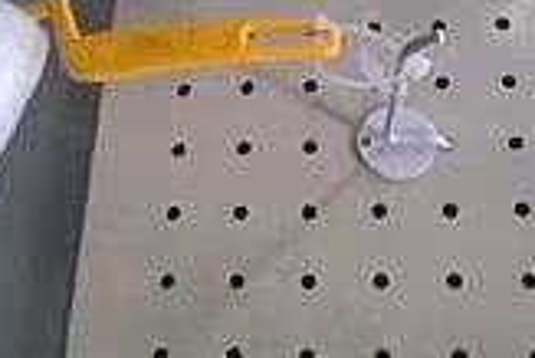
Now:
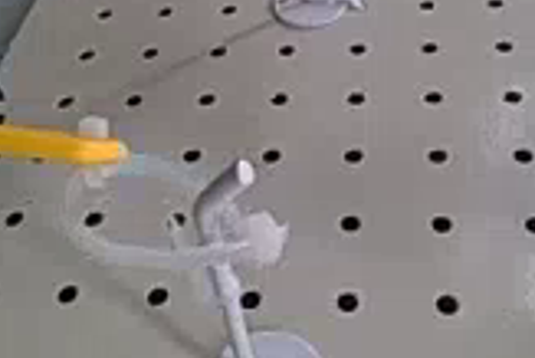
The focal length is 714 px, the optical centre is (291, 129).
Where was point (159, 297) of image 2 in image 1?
[311, 86]
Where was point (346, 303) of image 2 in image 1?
[441, 83]
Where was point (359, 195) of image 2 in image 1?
[442, 3]
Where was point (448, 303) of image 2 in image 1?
[509, 80]
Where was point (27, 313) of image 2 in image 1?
[223, 106]
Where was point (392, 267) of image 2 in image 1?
[470, 57]
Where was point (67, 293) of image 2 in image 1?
[246, 87]
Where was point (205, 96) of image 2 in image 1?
out of view
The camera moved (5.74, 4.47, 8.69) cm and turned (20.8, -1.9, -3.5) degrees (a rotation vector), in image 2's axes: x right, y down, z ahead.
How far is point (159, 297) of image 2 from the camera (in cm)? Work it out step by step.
Same point in image 1: (311, 86)
Lens distortion: small
Corrected for the turn = (311, 86) rotated by (-20.8, 1.9, 3.5) degrees = (331, 354)
Parallax in x = 331 - 159 = 172 px
Pixels from centre = 331 - 291 = 40 px
Depth = (focal length × move right - pixels from centre × move ahead) / parallax = (714 × 5.74 - 40 × 8.69) / 172 = (4098.36 - 347.6) / 172 = 3750.76 / 172 = 21.8 cm
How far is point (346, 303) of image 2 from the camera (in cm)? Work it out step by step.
Same point in image 1: (441, 83)
Lens distortion: small
Corrected for the turn = (441, 83) rotated by (-20.8, 1.9, 3.5) degrees = (468, 360)
Parallax in x = 468 - 346 = 122 px
Pixels from centre = 468 - 291 = 177 px
Depth = (focal length × move right - pixels from centre × move ahead) / parallax = (714 × 5.74 - 177 × 8.69) / 122 = (4098.36 - 1538.13) / 122 = 2560.23 / 122 = 21.0 cm
